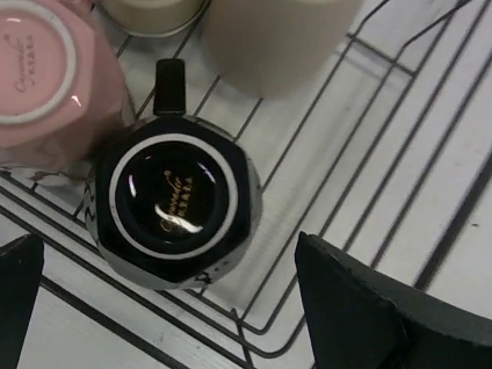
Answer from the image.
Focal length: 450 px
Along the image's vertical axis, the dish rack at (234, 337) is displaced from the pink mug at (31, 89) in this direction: down.
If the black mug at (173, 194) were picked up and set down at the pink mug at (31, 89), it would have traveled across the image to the left.
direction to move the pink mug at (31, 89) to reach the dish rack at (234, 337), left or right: right
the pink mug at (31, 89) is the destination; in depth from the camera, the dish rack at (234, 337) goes closer
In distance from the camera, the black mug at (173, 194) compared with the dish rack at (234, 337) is closer.
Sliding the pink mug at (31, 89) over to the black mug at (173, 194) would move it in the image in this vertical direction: down.
